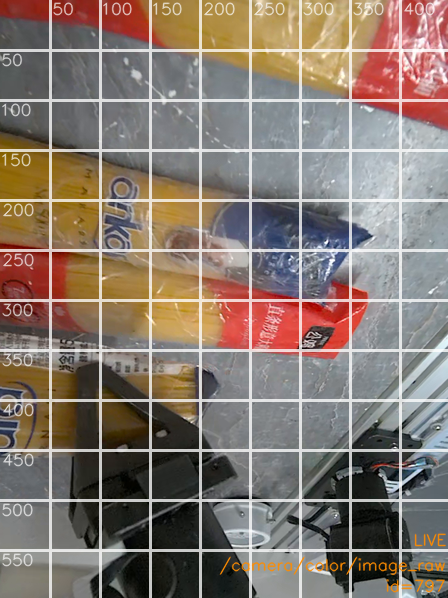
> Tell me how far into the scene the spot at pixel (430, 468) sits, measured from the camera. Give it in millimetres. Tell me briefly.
Approximately 504 mm.
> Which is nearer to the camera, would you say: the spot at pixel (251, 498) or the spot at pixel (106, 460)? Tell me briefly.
It looks like the spot at pixel (106, 460) is nearer.
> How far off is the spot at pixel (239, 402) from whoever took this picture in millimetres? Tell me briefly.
Depth: 436 mm.
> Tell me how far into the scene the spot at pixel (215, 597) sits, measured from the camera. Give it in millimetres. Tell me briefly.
The spot at pixel (215, 597) sits about 176 mm away.
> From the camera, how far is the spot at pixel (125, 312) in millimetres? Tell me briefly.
Somewhere near 318 mm.
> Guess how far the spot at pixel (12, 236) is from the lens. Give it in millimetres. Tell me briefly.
That's 288 mm.
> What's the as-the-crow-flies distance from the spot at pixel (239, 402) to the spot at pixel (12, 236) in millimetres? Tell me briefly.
Approximately 261 mm.
